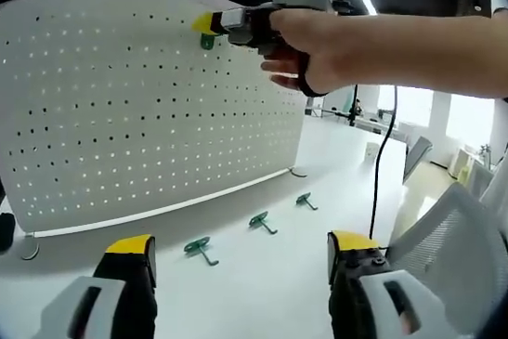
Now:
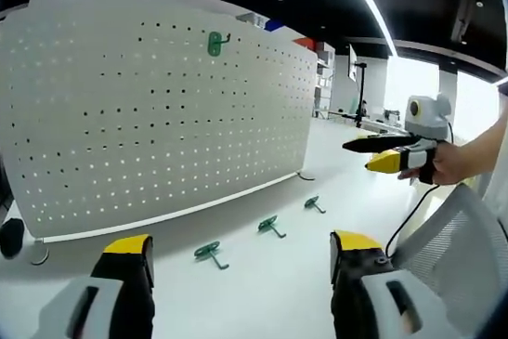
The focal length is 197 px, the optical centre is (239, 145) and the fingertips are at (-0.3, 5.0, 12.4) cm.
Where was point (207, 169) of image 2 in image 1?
[198, 163]
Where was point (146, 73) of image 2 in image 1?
[138, 66]
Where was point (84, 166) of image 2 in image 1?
[75, 159]
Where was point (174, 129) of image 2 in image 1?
[165, 123]
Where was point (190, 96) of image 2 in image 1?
[182, 89]
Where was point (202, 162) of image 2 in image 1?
[193, 156]
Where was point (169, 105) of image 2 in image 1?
[160, 98]
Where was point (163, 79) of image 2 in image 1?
[155, 72]
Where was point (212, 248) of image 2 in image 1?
[201, 243]
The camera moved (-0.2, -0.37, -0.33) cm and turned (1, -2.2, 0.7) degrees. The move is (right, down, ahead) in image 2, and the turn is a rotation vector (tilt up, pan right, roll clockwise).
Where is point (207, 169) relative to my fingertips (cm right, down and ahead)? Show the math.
In image 1: (198, 163)
Lens distortion: small
Without the rotation = (198, 163) rotated by (-1, 2.2, -0.7) degrees = (206, 167)
Parallax in y = 167 - 169 = -2 px, too small to triangulate
Depth by eye ≈ 36.9 cm
Right of the camera ≈ -6.2 cm
Down from the camera ≈ 4.6 cm
From the fingertips = (right, down, depth) - fingertips = (-6.2, 4.6, 36.9) - (-0.3, 5.0, 12.4) = (-5.9, -0.4, 24.5) cm
Between the fingers? no
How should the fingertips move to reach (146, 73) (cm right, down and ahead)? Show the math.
In image 1: (138, 66)
Lens distortion: too large to triangulate
Depth by eye ≈ 24.9 cm
Right of the camera ≈ -13.6 cm
Down from the camera ≈ -10.3 cm
From the fingertips = (right, down, depth) - fingertips = (-13.6, -10.3, 24.9) - (-0.3, 5.0, 12.4) = (-13.3, -15.3, 12.5) cm
Between the fingers? no
